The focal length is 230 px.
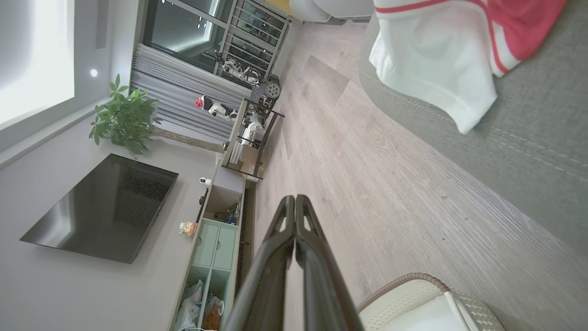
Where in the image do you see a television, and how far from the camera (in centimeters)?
(98, 209), 191.5 centimeters

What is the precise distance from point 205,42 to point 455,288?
4.158 meters

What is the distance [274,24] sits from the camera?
3.521 meters

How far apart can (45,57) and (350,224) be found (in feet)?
11.900

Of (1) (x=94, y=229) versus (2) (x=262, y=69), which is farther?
(2) (x=262, y=69)

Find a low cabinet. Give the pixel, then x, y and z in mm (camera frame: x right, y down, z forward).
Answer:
(216, 235), at (-632, 569, 1884)

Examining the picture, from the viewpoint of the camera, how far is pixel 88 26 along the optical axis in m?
2.779

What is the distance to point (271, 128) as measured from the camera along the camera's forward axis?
281.8cm

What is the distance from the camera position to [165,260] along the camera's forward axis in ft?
6.210

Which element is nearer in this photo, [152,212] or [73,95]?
[152,212]

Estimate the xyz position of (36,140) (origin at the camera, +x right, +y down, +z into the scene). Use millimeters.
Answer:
(-2640, -253, 2269)

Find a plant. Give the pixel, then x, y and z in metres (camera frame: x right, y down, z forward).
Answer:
(124, 117), at (-1.944, -0.546, 2.627)

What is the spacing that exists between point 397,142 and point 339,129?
1.504ft

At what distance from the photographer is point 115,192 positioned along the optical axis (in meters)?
2.117

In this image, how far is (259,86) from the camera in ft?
10.594

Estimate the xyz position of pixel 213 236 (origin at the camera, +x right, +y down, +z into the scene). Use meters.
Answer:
(-0.646, 0.573, 1.872)

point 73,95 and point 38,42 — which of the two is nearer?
point 38,42

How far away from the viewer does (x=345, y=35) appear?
1.546m

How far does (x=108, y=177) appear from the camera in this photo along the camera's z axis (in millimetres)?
2209

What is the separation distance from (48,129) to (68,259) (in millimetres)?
1806
